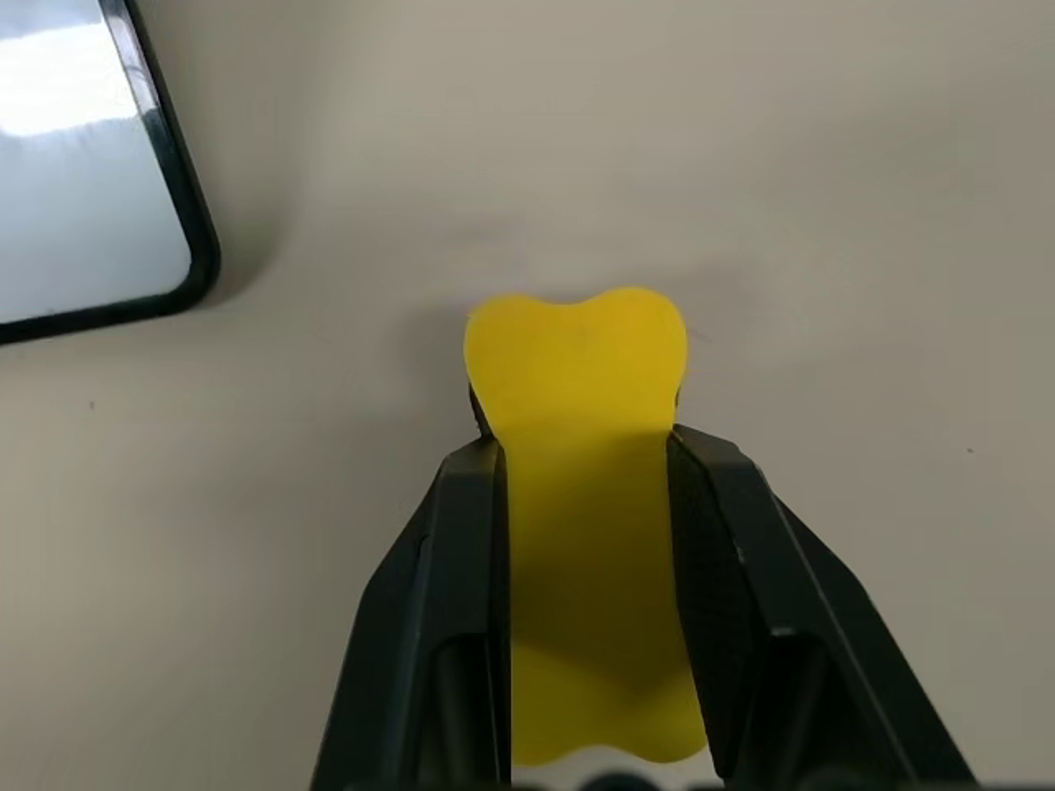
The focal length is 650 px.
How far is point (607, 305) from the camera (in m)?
0.097
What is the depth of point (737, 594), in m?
0.065
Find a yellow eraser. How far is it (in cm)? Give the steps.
Position in the image: (581, 412)
Opposite edges: (573, 303), (598, 745)
Apparent span = √((598 - 573)² + (745 - 303)²) = 443 px
Real span ≈ 6.1 cm
Distance from the camera = focal length × real span / apparent span = 650 × 6.1 / 443 = 9.0 cm
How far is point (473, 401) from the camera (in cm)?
9.9
